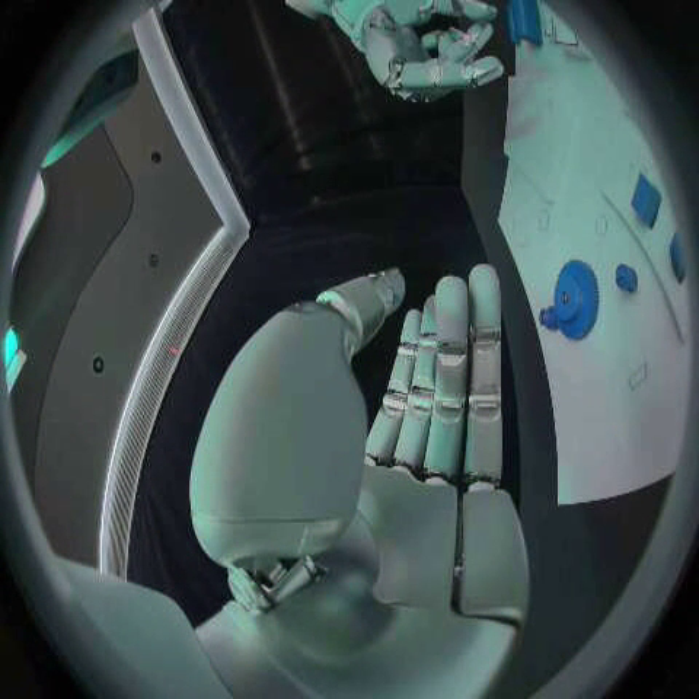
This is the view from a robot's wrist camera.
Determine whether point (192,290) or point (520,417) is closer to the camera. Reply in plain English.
point (520,417)

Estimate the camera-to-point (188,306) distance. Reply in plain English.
Around 1.179 metres.

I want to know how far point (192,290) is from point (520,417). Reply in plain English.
approx 1.817 metres

